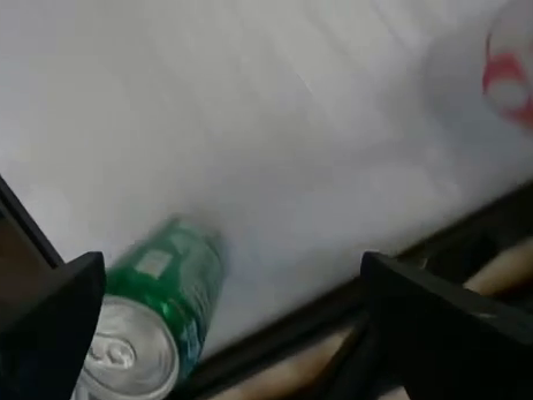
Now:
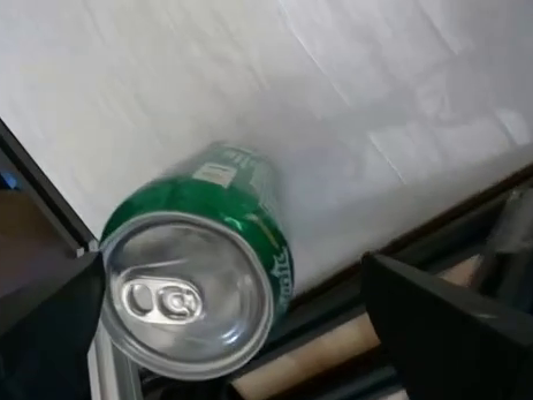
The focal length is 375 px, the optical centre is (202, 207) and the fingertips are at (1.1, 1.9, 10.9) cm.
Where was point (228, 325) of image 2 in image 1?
[151, 372]
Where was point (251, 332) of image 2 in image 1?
[166, 378]
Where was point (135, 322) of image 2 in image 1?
[92, 364]
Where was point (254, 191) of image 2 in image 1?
[179, 277]
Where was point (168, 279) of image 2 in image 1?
[114, 339]
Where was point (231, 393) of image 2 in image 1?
out of view
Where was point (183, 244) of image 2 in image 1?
[124, 318]
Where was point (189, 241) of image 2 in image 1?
[128, 316]
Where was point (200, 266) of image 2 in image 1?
[134, 333]
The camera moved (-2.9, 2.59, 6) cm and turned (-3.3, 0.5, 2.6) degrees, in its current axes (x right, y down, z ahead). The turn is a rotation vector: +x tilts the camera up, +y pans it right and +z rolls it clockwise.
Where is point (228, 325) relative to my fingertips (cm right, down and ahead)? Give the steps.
Match in image 1: (151, 372)
Lens distortion: small
Without the rotation = (151, 372) rotated by (3.3, -0.5, -2.6) degrees = (156, 349)
Disparity in x = 156 − 228 = -72 px
Pixels from centre = 156 − 202 = -46 px
Depth = (focal length × move right − pixels from centre × move ahead) / disparity = (375 × (-2.9) − (-46) × 6) / (-72) = (-1087.5 − (-276)) / (-72) = -811.5 / (-72) = 11.3 cm
Right of the camera = (x − centre x) × depth / focal length = (228 − 202) × 11.3 / 375 = 0.8 cm
Down from the camera = (y − centre y) × depth / focal length = (325 − 207) × 11.3 / 375 = 3.6 cm
From the fingertips = (right, down, depth) − fingertips = (0.8, 3.6, 11.3) − (1.1, 1.9, 10.9) = (-0.3, 1.7, 0.4) cm
Between the fingers? maybe
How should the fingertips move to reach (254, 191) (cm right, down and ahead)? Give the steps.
Match in image 1: (179, 277)
Lens distortion: small
Without the rotation = (179, 277) rotated by (3.3, -0.5, -2.6) degrees = (179, 256)
Disparity in x = 179 − 254 = -75 px
Pixels from centre = 179 − 202 = -23 px
Depth = (focal length × move right − pixels from centre × move ahead) / disparity = (375 × (-2.9) − (-23) × 6) / (-75) = (-1087.5 − (-138)) / (-75) = -949.5 / (-75) = 12.7 cm
Right of the camera = (x − centre x) × depth / focal length = (254 − 202) × 12.7 / 375 = 1.8 cm
Down from the camera = (y − centre y) × depth / focal length = (191 − 207) × 12.7 / 375 = -0.5 cm
From the fingertips = (right, down, depth) − fingertips = (1.8, -0.5, 12.7) − (1.1, 1.9, 10.9) = (0.7, -2.4, 1.8) cm
Between the fingers? no
